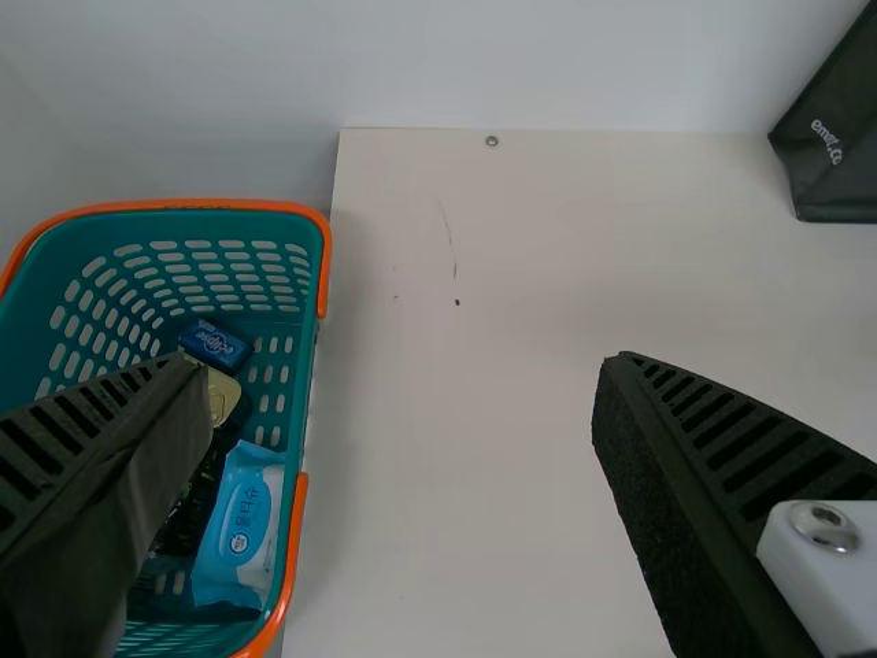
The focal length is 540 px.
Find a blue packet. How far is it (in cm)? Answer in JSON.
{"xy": [233, 569], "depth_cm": 47.5}
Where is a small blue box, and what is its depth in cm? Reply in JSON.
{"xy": [206, 342], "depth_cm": 60.7}
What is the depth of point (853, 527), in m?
0.062
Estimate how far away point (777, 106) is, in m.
0.579
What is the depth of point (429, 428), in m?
0.448
